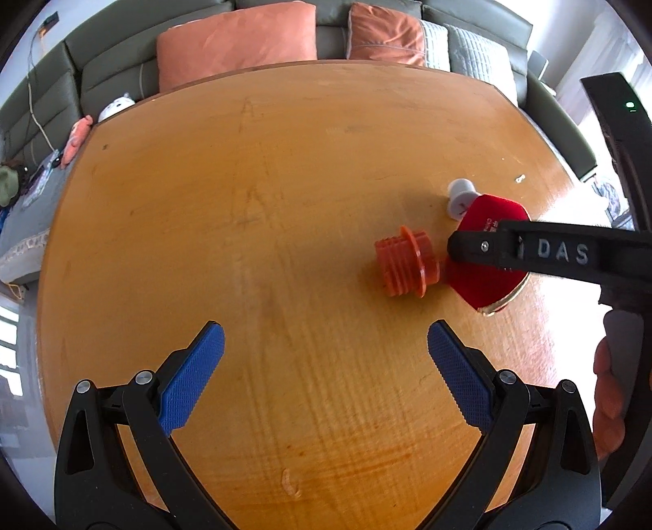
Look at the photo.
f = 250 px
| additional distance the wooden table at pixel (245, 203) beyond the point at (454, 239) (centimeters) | 3 |
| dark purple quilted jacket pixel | Not found |
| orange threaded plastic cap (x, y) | (406, 263) |
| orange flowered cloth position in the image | Not in this picture |
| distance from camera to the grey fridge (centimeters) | Not visible |
